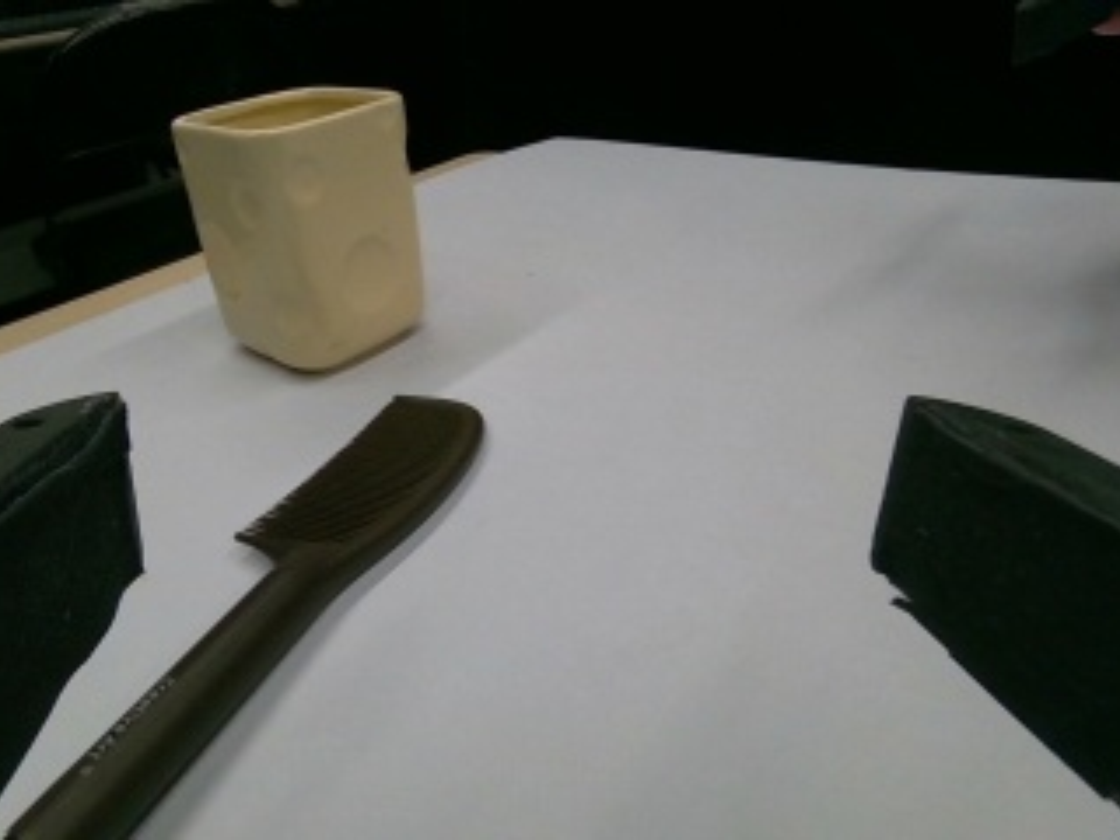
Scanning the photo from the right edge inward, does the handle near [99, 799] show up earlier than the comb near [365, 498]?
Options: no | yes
no
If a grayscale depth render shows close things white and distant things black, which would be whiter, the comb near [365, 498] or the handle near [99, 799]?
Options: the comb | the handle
the handle
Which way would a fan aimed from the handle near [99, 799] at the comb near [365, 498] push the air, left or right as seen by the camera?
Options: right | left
right
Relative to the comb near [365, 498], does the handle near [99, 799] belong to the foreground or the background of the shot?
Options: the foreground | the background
the foreground
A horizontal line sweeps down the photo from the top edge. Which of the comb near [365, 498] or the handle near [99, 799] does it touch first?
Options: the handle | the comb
the comb
